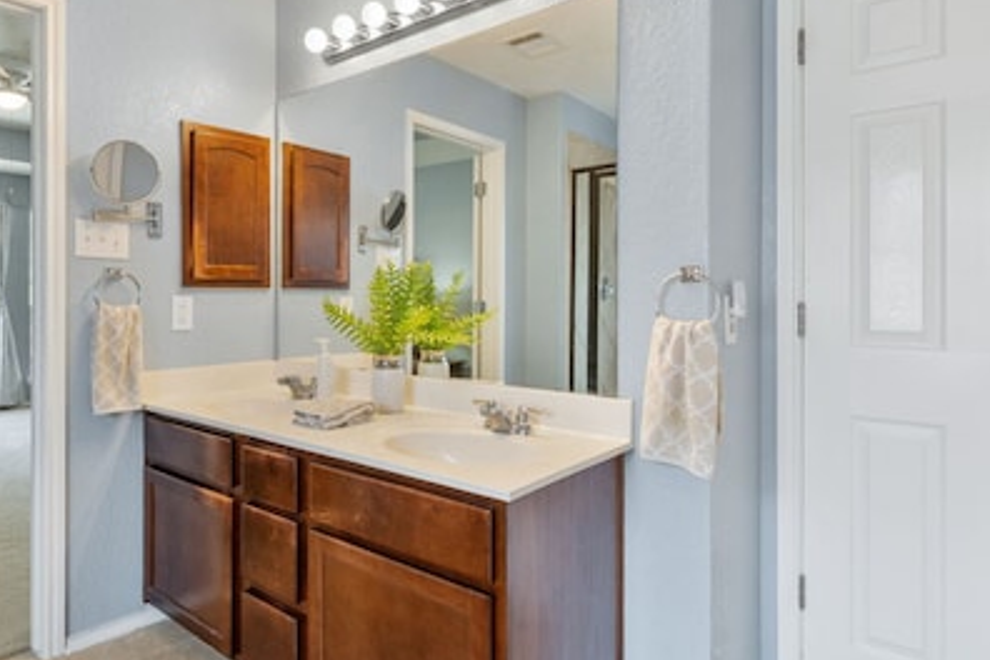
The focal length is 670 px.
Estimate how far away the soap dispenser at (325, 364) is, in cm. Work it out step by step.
Opposite edges: (325, 337), (325, 399)
Physical size ≈ 22.1 cm
Size in the image = 399 − 337 = 62 px
Depth = focal length × physical size ÷ size in the image = 670 × 22.1 ÷ 62 = 238.8 cm
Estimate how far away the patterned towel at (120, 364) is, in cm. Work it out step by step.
Opposite edges: (117, 303), (117, 414)
Physical size ≈ 36.3 cm
Size in the image = 414 − 303 = 111 px
Depth = focal length × physical size ÷ size in the image = 670 × 36.3 ÷ 111 = 219.1 cm
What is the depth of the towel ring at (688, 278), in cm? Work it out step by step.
Opposite edges: (655, 301), (710, 283)
Physical size ≈ 13.8 cm
Size in the image = √((710 − 655)² + (301 − 283)²) = 58 px
Depth = focal length × physical size ÷ size in the image = 670 × 13.8 ÷ 58 = 159.4 cm
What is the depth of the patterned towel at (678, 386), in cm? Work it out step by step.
Opposite edges: (692, 320), (676, 468)
Physical size ≈ 34.8 cm
Size in the image = √((692 − 676)² + (468 − 320)²) = 149 px
Depth = focal length × physical size ÷ size in the image = 670 × 34.8 ÷ 149 = 156.5 cm
